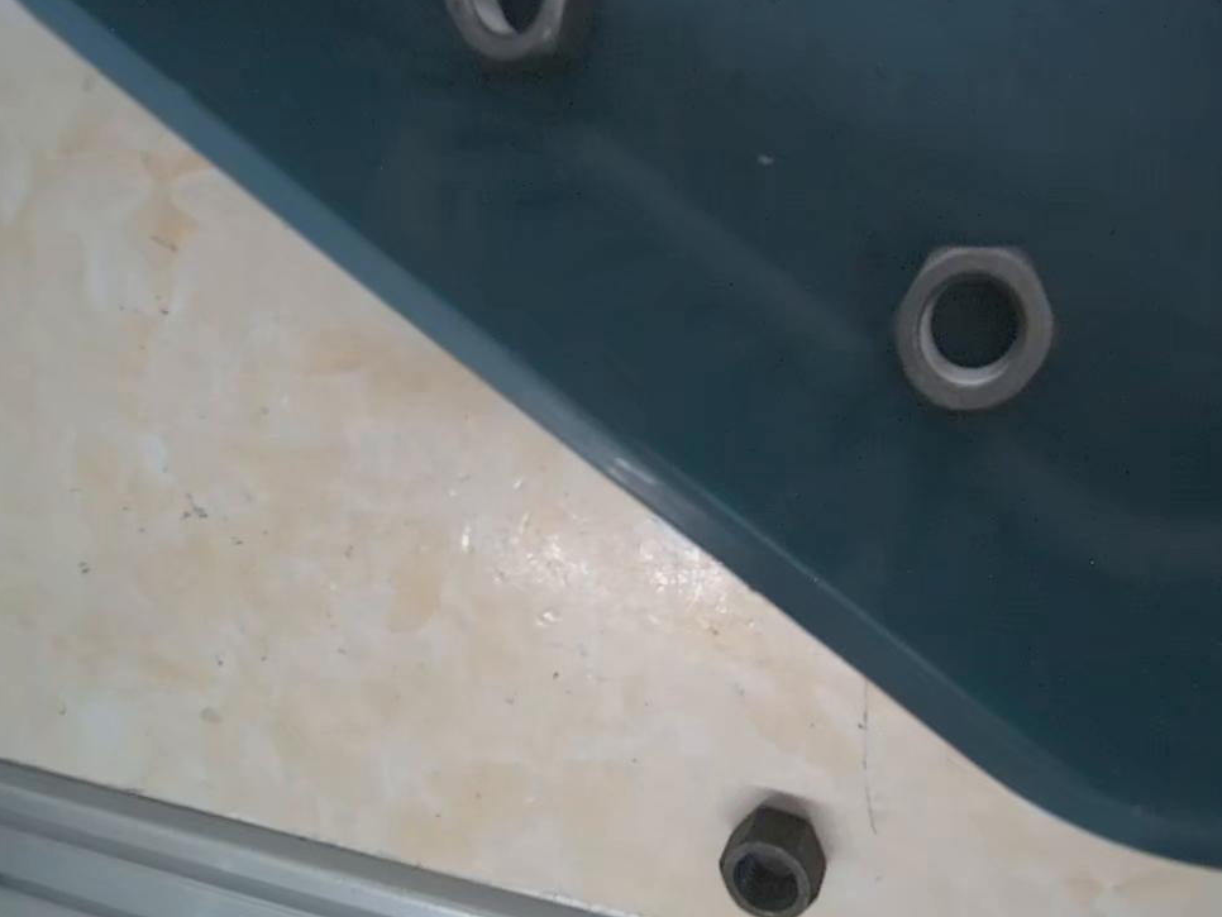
Input: Grasp planning: width of the black nut seen at (771, 864)? Use a full sentence.
Output: The width across the black nut seen at (771, 864) works out to 23 mm.
Input: distance from camera to the black nut seen at (771, 864)? Use a full sentence.
Output: Along the camera's viewing axis, the black nut seen at (771, 864) is 198 mm out.
